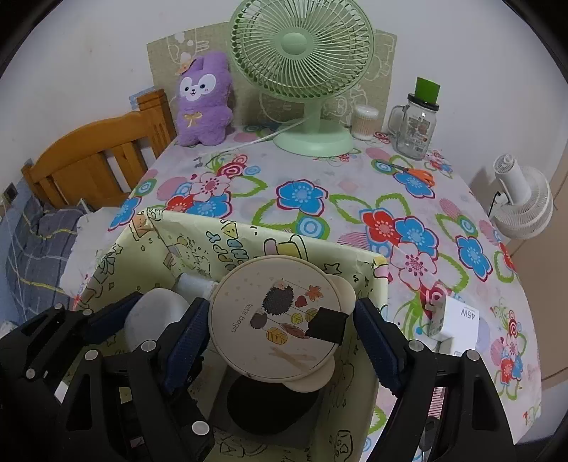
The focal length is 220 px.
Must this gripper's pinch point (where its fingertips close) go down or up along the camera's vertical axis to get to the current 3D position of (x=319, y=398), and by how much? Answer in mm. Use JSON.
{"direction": "down", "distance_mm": 81}

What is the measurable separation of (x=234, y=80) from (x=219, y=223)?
451mm

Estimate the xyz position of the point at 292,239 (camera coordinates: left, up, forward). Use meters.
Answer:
(-0.007, 0.003, 0.136)

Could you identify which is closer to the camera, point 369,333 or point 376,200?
point 369,333

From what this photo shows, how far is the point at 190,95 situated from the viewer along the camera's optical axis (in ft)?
1.146

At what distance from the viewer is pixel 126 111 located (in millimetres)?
416

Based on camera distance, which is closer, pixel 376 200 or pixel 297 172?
pixel 376 200

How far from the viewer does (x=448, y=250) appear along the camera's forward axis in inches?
9.59

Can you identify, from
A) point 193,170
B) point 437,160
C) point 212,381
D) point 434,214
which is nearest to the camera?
point 212,381

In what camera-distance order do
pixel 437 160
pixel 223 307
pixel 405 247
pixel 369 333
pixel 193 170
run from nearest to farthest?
pixel 369 333 → pixel 223 307 → pixel 405 247 → pixel 193 170 → pixel 437 160

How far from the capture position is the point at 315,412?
5.05 inches

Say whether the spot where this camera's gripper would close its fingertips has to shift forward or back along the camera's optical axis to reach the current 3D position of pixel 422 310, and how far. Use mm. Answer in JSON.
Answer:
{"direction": "forward", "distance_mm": 66}

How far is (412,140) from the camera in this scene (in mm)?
366

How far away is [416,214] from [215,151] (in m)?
0.393

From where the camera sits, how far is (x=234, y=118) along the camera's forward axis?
1.572 feet

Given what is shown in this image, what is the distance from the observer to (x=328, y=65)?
0.734 feet

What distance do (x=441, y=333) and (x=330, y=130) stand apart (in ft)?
1.373

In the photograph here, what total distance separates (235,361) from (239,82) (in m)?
0.539

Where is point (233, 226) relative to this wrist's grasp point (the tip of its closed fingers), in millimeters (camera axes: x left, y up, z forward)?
(34, 48, 14)

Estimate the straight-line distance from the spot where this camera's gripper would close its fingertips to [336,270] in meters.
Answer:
0.041

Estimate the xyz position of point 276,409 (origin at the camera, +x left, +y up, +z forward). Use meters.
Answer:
(0.004, -0.120, 0.124)

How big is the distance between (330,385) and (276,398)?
0.040 m

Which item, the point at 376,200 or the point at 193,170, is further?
the point at 193,170

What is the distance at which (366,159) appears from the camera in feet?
1.255

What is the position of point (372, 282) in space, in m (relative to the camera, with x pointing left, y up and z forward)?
(-0.054, -0.024, 0.123)

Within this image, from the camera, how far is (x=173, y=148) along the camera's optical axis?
43.8 centimetres

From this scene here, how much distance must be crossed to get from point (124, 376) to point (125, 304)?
0.072 meters
